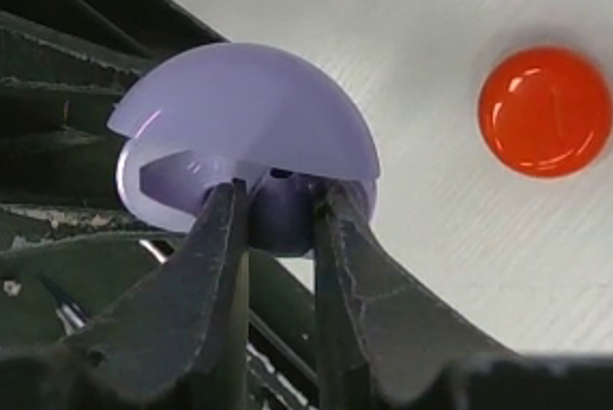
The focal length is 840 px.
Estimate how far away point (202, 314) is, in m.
0.087
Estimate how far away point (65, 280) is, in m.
0.428
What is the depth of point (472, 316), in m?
0.344
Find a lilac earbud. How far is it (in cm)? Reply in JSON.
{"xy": [226, 112], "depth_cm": 13.2}
